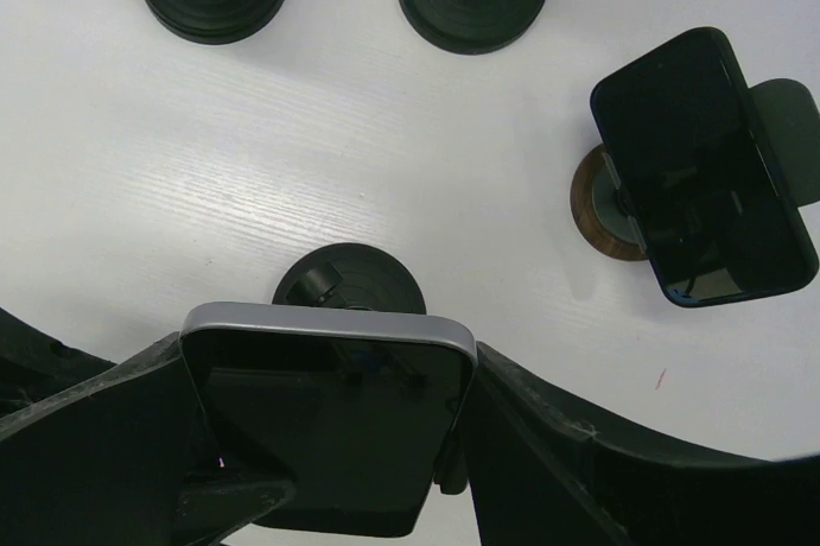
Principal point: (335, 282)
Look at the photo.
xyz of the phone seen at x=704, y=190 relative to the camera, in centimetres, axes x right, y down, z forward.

20.8, -5.2, 28.6

